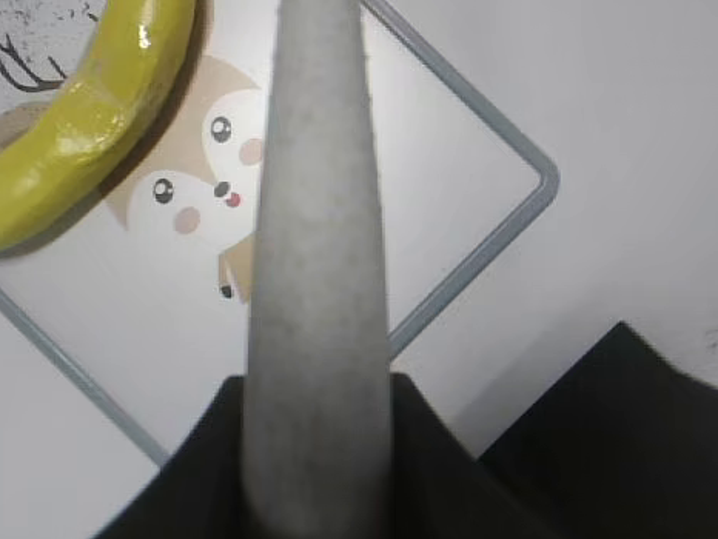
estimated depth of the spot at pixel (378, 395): 3.4 inches
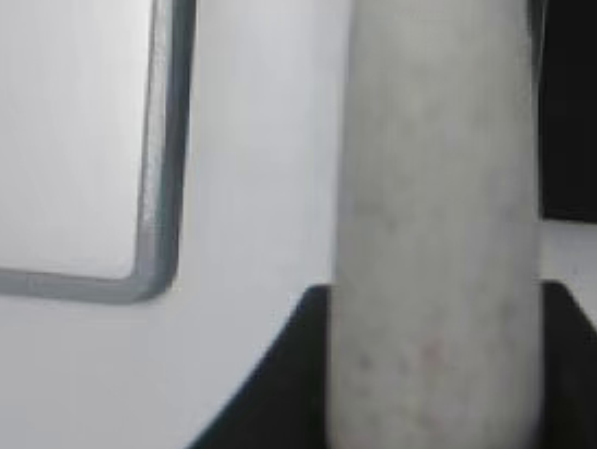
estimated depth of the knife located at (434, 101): 3.1 inches
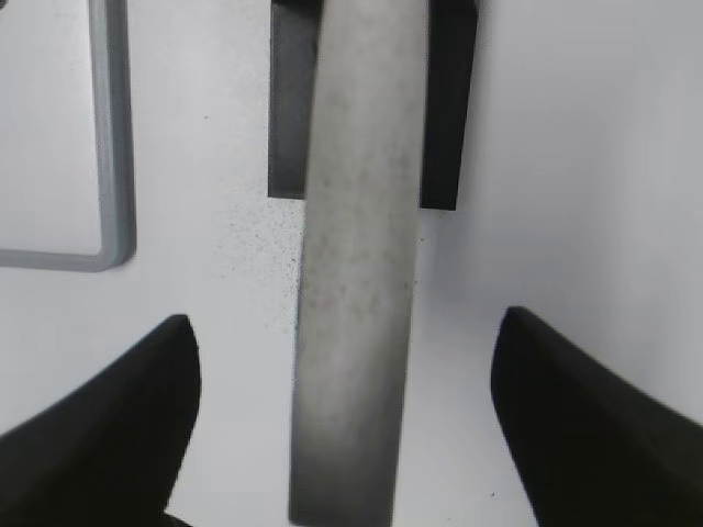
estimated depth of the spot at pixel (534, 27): 8.2 inches
